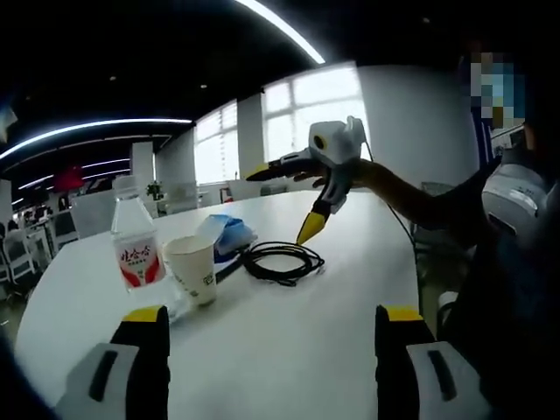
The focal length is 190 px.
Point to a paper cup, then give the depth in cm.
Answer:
(193, 266), 19.9 cm

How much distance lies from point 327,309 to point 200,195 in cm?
358.1

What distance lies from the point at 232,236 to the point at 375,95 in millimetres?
2630

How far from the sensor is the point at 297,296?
242mm

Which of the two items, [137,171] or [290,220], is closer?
[290,220]

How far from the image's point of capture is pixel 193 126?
14.091 ft

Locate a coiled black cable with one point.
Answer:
(282, 261)

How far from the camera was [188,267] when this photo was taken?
196 millimetres

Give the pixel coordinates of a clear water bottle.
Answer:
(134, 234)

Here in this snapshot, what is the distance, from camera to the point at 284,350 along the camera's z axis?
0.151 meters

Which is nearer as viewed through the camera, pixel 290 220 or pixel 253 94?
pixel 290 220

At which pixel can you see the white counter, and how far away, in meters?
(350, 289), 0.244 meters

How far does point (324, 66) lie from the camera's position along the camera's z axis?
2058 mm

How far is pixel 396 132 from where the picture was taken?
1762 millimetres

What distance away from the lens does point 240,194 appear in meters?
2.035

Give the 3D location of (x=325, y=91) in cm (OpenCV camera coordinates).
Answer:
(71.7, -199.3, 223.2)

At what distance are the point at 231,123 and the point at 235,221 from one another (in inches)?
152.20

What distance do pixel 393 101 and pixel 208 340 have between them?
2.752m

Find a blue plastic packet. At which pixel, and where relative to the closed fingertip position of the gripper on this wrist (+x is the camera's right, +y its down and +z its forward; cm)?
(229, 234), offset (-9.4, -2.6, 23.7)

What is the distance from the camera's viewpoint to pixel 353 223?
1.937 feet

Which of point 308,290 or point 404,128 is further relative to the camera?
point 404,128

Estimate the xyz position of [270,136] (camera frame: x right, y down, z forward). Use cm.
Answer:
(-12.4, -152.0, 300.4)
